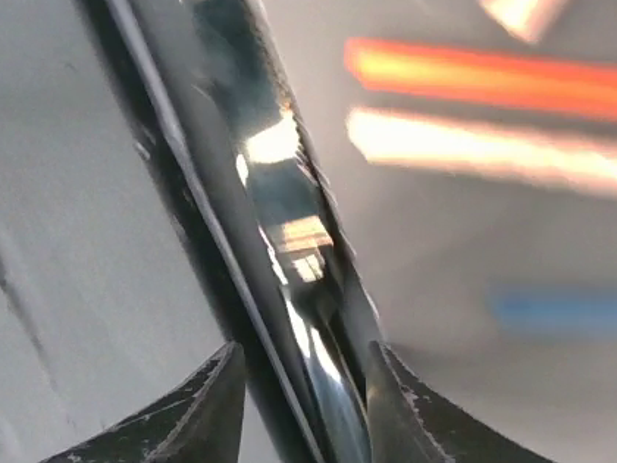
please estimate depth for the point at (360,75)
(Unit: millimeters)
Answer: approximately 127 mm
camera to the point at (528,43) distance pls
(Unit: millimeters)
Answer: approximately 116 mm
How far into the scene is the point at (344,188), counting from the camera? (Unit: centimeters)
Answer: approximately 14 cm
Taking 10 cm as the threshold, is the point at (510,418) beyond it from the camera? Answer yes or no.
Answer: yes
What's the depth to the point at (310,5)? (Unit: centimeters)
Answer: approximately 13 cm
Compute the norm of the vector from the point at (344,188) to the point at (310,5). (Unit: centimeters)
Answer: approximately 4 cm
